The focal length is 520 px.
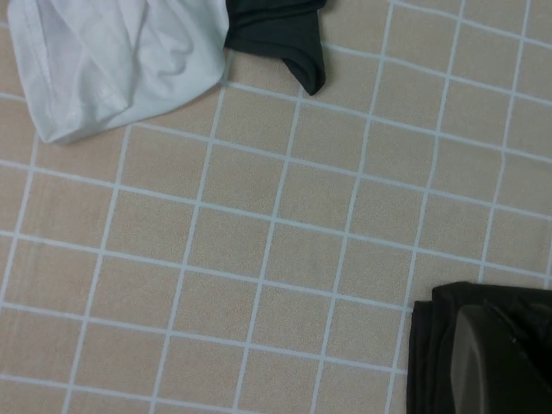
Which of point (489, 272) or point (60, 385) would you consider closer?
point (60, 385)

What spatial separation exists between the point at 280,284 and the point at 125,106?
0.14 meters

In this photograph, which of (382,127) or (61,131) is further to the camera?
(382,127)

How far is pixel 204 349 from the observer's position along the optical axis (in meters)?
0.32

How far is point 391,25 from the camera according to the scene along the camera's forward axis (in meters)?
0.34

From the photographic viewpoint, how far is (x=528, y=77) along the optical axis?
347 millimetres

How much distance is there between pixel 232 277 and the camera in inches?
12.54

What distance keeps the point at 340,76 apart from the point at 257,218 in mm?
106

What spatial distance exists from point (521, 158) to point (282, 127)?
16.4 centimetres

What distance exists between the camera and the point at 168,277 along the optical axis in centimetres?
31.4

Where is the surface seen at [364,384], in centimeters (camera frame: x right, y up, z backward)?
(5.6, -11.2, -32.6)

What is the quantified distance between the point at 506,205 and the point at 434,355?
110 millimetres

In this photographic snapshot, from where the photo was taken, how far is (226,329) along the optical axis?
317 millimetres

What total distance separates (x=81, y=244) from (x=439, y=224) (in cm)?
22.2

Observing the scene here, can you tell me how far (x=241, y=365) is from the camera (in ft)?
1.04

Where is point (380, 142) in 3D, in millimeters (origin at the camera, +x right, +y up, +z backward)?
(68, 42, -333)

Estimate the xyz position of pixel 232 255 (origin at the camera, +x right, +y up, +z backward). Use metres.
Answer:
(-0.026, -0.030, -0.319)

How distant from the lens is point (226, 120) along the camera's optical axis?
0.32 m

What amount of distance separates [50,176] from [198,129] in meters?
0.09

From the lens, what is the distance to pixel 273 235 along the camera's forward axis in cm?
32.3
